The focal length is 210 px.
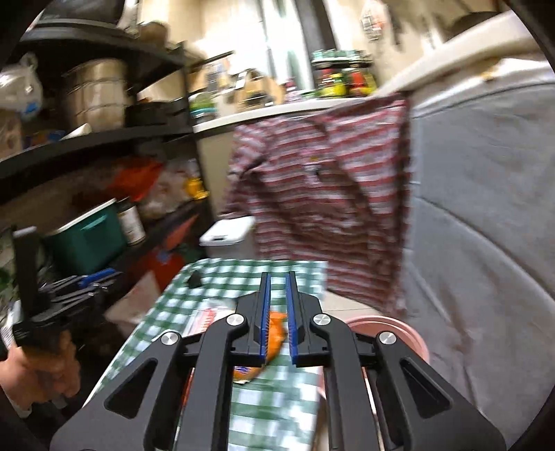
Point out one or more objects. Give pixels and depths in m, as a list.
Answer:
- cloth (215, 278): 0.637 m
- orange wrapper (274, 330): 0.389 m

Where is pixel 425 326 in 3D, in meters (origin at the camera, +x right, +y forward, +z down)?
(0.342, 0.364, 0.228)

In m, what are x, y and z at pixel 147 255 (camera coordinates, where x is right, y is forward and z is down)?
(-0.490, 0.694, 0.104)

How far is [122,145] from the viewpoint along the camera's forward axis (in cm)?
66.7

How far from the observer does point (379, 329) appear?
0.430 metres

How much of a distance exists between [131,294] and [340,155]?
2.680ft

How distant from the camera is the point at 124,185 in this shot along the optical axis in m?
0.576

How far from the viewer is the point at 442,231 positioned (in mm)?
329

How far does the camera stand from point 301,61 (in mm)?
1225

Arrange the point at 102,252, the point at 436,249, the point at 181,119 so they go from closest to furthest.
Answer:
the point at 436,249 → the point at 102,252 → the point at 181,119

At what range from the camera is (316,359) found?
0.066 meters

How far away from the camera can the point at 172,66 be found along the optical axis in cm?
70.0

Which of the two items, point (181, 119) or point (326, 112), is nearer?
point (326, 112)

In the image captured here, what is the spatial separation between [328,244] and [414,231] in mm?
438

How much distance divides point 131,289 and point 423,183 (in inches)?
35.21

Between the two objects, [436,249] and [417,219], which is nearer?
[436,249]

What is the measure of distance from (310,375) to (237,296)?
0.301 metres

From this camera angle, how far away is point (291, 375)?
1.025ft
